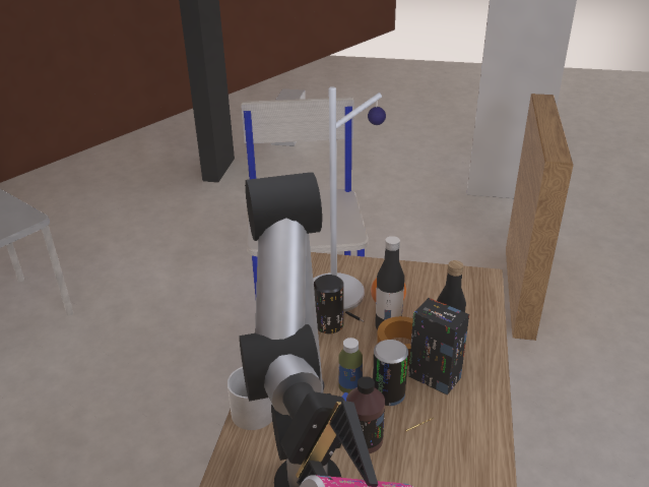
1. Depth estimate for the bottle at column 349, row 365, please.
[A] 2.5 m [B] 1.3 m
[B] 1.3 m
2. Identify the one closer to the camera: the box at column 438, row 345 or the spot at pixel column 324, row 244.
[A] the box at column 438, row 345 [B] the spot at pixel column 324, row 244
[A] the box at column 438, row 345
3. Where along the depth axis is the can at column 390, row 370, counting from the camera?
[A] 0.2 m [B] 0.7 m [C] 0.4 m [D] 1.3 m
[D] 1.3 m
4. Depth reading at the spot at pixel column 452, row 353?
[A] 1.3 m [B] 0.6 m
[A] 1.3 m
